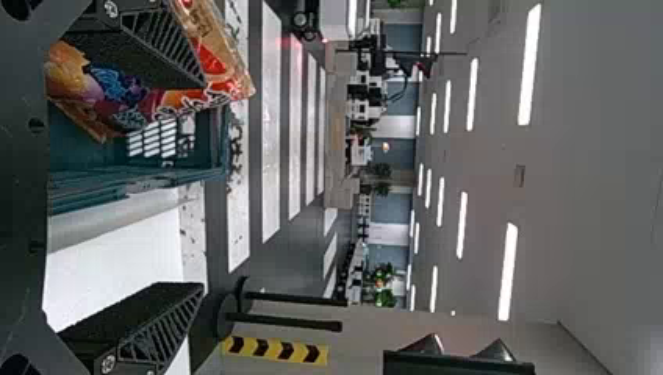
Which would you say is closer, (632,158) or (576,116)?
(632,158)

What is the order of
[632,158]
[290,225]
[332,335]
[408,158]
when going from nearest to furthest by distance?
[632,158], [332,335], [290,225], [408,158]

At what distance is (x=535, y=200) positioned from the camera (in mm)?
3419

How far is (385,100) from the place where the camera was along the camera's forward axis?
10301mm

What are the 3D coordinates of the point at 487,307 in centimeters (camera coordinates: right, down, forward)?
(215.7, 168.7, 468.2)

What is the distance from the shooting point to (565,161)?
114.85 inches

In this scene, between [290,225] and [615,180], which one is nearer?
[615,180]

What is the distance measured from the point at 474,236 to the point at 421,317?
2.98 metres

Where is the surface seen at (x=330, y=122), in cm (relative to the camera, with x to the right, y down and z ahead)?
(-2.0, -130.1, 697.9)

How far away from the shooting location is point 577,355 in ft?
7.92

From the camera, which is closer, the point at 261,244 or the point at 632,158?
the point at 632,158

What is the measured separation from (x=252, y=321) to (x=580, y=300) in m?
2.49

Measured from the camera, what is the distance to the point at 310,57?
494.9 centimetres

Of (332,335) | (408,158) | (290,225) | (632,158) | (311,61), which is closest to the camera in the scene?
(632,158)

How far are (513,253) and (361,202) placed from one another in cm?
1042.0

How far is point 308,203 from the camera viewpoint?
528.3 centimetres

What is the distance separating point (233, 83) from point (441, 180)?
8591mm

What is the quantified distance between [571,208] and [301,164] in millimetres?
3107

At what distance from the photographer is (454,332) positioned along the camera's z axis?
107.22 inches

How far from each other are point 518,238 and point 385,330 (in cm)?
206.4

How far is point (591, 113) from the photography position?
2580 millimetres

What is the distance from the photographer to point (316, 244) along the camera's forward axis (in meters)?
6.17

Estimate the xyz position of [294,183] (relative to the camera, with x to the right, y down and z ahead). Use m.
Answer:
(-0.479, -0.030, 4.418)
